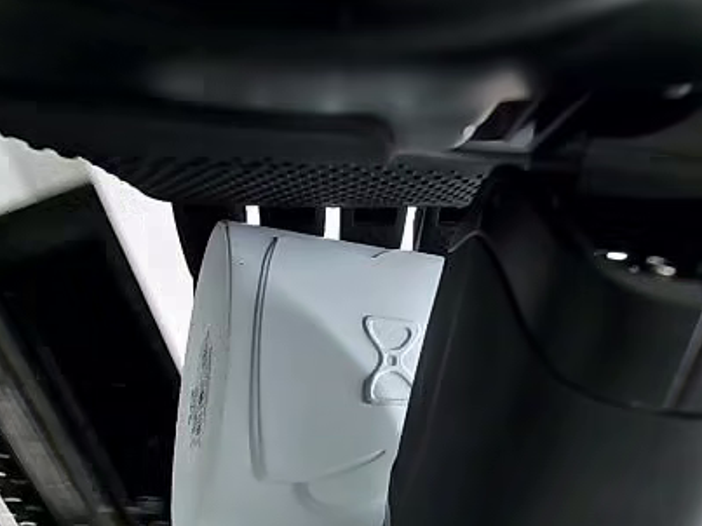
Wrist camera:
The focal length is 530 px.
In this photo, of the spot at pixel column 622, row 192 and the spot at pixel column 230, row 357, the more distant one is the spot at pixel column 230, row 357.
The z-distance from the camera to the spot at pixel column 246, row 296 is 9.6 centimeters.
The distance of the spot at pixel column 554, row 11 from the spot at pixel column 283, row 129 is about 2.7 centimeters.
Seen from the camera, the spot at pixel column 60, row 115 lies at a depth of 5.6 centimeters.
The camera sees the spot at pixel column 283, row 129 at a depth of 5.6 centimeters.
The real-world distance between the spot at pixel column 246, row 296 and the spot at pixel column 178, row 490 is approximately 4.6 centimeters.
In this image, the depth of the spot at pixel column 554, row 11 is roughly 4.7 centimeters.
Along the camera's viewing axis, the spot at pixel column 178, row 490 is 10.7 centimeters out.
